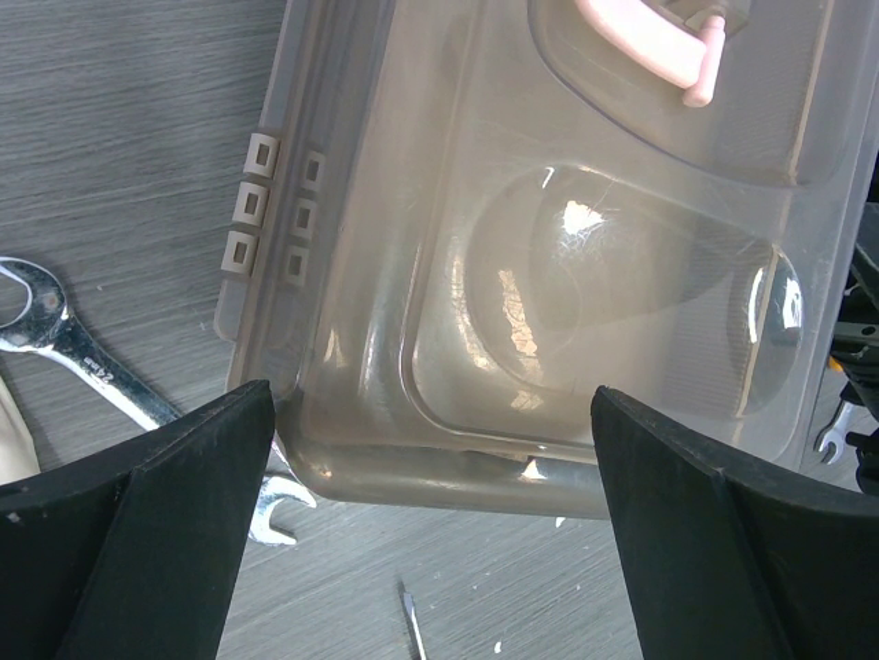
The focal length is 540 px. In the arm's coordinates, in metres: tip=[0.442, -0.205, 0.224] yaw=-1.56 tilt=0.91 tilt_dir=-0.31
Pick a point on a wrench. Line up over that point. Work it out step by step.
Wrench: pixel (47, 330)
Going straight down, the gripper lands at: (313, 346)
Offset right in the picture ≈ -0.139 m
Offset up in the picture ≈ 0.011 m
Picture right, in the arm's axes = (cos(yaw), sin(yaw)) = (cos(-1.56), sin(-1.56)) = (0.011, -1.000)
Picture up, in the arm's axes = (-sin(yaw), cos(yaw)) = (1.000, 0.011)
Move = offset right * picture right + offset up * picture up = -0.139 * (0.011, -1.000) + 0.011 * (1.000, 0.011) = (0.009, 0.139) m
Goal = tip + move = (0.442, -0.205) + (0.009, 0.139) = (0.451, -0.066) m
Length of the move = sqrt(0.009^2 + 0.139^2) = 0.139 m
Already lined up (within 0.02 m)? 0.139 >= 0.02, so no
